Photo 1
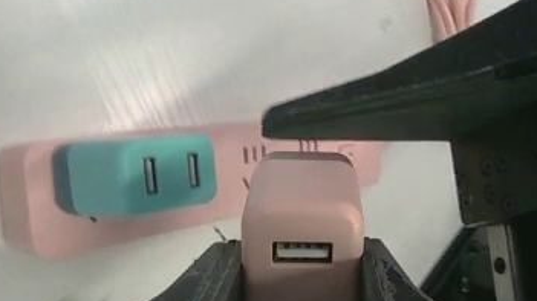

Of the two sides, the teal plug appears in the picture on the left.
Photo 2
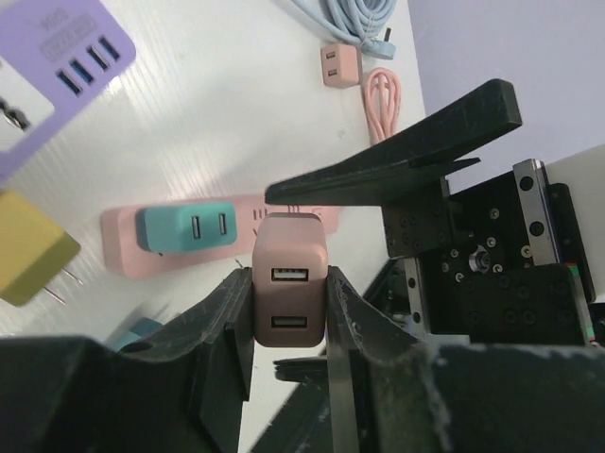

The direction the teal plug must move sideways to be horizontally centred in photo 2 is right.
